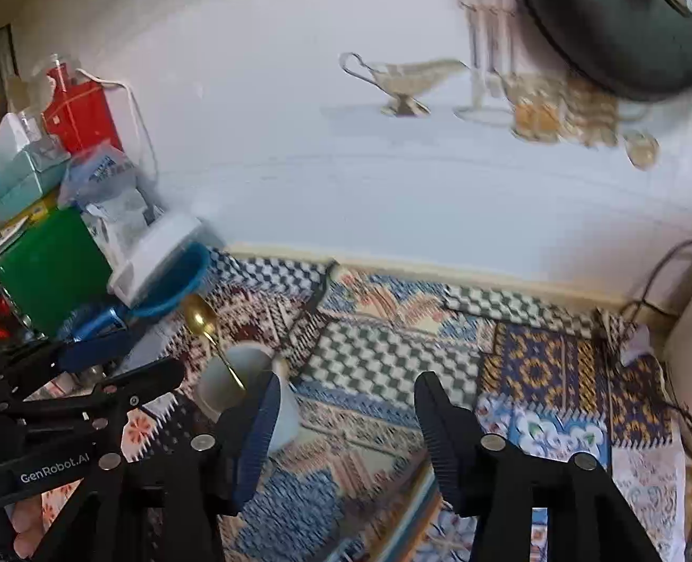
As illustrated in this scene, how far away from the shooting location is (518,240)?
36.8 centimetres

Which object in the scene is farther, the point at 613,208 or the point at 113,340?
the point at 613,208

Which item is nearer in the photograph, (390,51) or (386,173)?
(390,51)

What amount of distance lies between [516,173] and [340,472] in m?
0.370

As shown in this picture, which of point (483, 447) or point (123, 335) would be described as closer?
point (483, 447)

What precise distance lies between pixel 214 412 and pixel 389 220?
309 millimetres

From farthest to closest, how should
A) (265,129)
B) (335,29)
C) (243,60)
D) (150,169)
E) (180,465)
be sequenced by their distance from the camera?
(150,169) → (265,129) → (243,60) → (335,29) → (180,465)

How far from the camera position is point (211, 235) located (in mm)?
562

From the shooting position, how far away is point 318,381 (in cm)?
37.4

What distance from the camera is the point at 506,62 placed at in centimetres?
24.0

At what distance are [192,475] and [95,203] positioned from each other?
0.471 m

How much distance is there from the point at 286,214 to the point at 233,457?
433 mm

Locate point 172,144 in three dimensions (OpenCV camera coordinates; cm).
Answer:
(-28.1, -22.7, 44.5)

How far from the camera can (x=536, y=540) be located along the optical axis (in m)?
0.192

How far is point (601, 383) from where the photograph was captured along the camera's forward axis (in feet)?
0.987

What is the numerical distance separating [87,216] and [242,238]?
26.9 cm

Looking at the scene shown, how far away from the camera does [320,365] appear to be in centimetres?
39.2

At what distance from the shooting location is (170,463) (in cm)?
6.4

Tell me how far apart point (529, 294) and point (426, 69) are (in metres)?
0.312

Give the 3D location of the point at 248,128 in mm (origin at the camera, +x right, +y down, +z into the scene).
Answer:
(-130, -207, 393)

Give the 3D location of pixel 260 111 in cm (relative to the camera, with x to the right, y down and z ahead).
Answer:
(-10.9, -22.0, 37.0)

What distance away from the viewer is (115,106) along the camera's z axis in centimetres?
41.6

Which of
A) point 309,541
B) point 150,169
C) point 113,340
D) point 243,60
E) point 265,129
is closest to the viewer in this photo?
point 113,340
